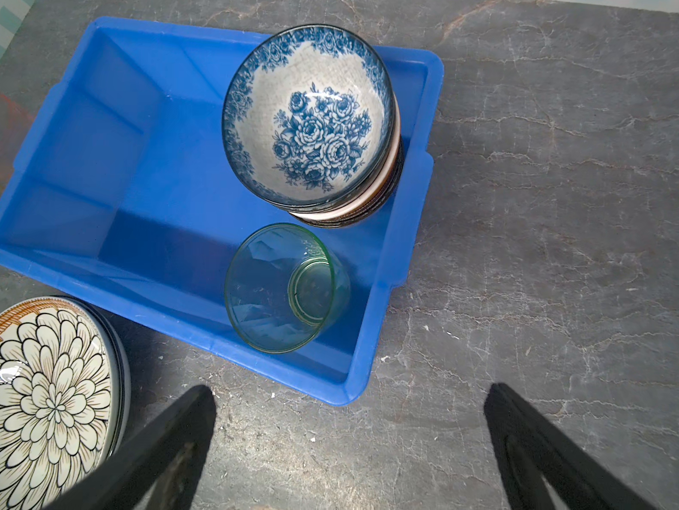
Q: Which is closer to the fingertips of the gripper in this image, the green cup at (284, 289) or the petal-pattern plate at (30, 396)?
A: The green cup.
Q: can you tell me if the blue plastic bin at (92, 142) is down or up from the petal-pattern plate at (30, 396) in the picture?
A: Up.
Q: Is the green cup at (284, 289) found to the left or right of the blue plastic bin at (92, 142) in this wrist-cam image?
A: Right.
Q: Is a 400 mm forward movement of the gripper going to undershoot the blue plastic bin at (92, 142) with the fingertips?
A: No.
